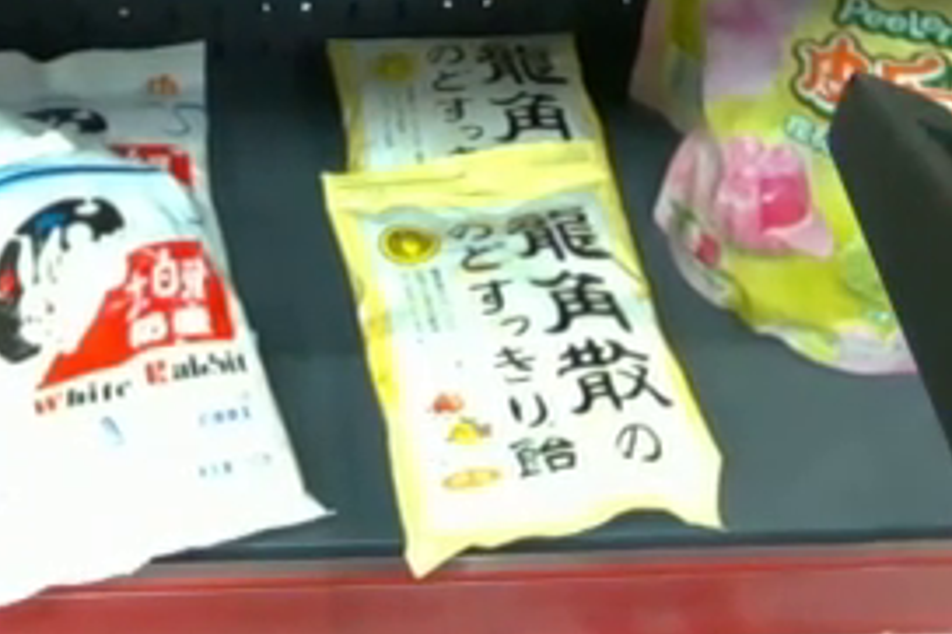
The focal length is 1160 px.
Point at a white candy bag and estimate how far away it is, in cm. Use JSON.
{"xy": [92, 362], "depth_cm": 43.4}
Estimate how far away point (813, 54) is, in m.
0.437
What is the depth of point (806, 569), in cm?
44.0
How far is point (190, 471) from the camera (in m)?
0.415
